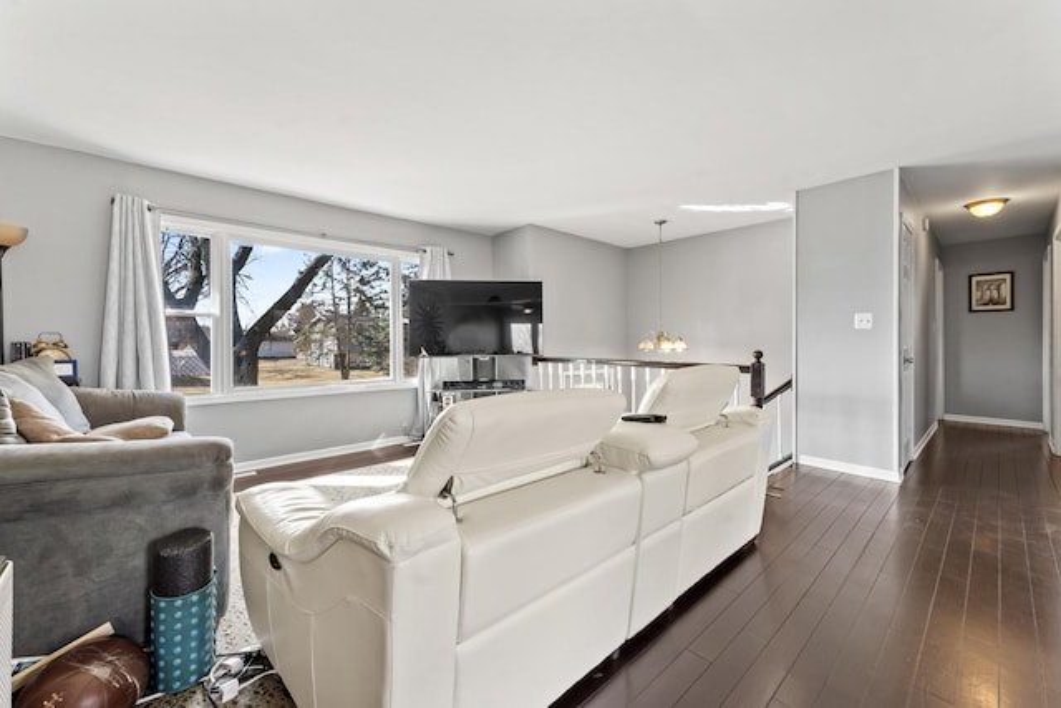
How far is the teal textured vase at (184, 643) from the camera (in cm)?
146.9
